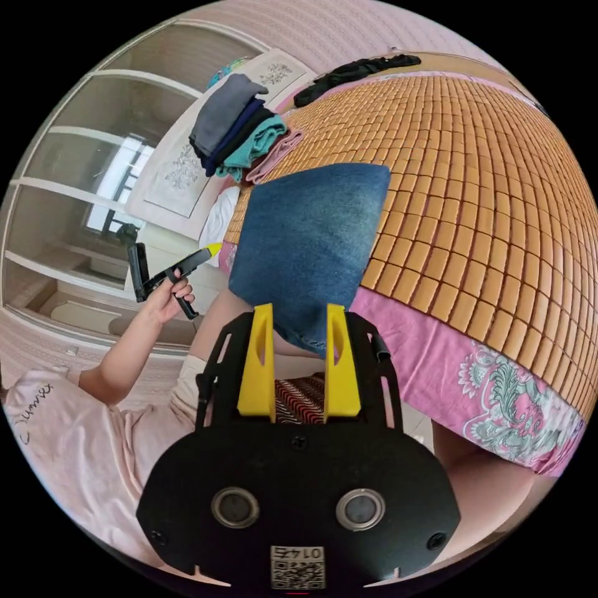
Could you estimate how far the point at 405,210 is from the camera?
0.608 feet

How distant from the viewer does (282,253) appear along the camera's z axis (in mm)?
231

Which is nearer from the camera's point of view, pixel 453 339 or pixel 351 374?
pixel 351 374

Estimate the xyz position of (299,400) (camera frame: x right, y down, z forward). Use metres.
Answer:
(0.003, 0.257, 0.436)

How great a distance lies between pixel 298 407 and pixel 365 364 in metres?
0.400

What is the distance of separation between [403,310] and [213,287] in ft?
4.525

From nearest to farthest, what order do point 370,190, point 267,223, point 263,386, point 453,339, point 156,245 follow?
point 263,386 < point 453,339 < point 370,190 < point 267,223 < point 156,245

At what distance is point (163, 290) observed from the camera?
28.3 centimetres

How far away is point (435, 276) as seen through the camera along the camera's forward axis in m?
0.149

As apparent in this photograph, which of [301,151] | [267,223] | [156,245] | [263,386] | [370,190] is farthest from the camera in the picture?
[156,245]

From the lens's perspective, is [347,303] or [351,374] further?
[347,303]

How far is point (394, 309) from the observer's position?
0.573 feet

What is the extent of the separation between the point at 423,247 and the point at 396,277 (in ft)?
0.163

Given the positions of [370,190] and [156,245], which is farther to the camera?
[156,245]

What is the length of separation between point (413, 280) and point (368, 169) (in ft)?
0.478

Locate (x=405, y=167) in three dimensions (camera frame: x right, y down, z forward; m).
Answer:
(0.166, -0.214, 0.189)

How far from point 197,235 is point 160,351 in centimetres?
103.2

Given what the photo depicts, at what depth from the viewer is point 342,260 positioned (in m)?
0.182

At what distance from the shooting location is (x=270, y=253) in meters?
0.248

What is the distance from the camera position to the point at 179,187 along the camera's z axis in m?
0.729

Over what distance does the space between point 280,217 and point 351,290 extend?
152 millimetres

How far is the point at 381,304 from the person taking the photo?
0.609 ft

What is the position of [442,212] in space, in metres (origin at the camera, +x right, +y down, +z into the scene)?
(0.175, -0.113, 0.151)
